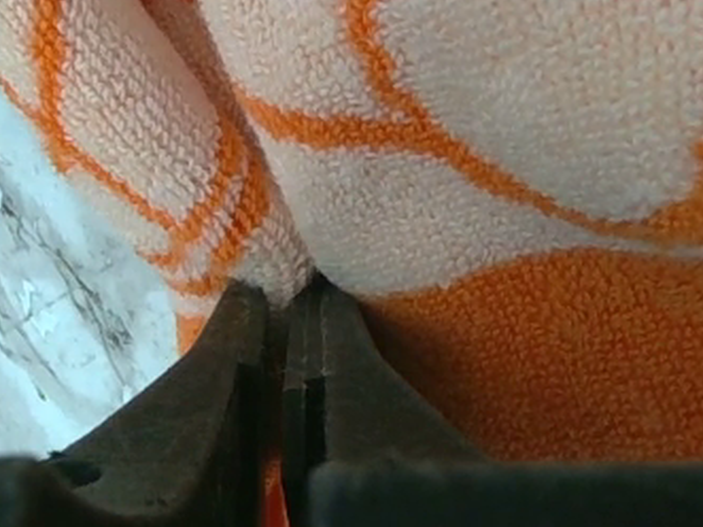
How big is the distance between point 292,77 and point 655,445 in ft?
0.20

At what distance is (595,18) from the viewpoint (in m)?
0.09

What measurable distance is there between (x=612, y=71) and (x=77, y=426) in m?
0.18

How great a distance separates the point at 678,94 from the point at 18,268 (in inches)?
6.89

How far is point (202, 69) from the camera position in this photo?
12.7 cm

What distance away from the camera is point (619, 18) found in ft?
0.29

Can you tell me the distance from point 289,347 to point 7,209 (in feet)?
0.41

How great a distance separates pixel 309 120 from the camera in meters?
0.11

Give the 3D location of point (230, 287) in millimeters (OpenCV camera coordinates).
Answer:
(-17, 3, 133)

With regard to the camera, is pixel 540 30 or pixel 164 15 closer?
pixel 540 30

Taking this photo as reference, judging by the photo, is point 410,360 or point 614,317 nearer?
point 614,317

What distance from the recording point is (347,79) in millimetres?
104

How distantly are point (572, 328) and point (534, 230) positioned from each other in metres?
0.01

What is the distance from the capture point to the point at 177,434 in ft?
0.28

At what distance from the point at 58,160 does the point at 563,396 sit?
75mm

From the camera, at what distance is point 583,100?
0.09 m

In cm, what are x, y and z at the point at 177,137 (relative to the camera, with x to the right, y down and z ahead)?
(-2.3, -1.7, 12.2)

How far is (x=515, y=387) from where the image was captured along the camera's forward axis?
0.380 feet

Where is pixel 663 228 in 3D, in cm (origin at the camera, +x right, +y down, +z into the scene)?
(3.2, -0.4, 9.4)

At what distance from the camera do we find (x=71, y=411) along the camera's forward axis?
0.765 feet

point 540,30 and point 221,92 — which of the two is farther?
point 221,92
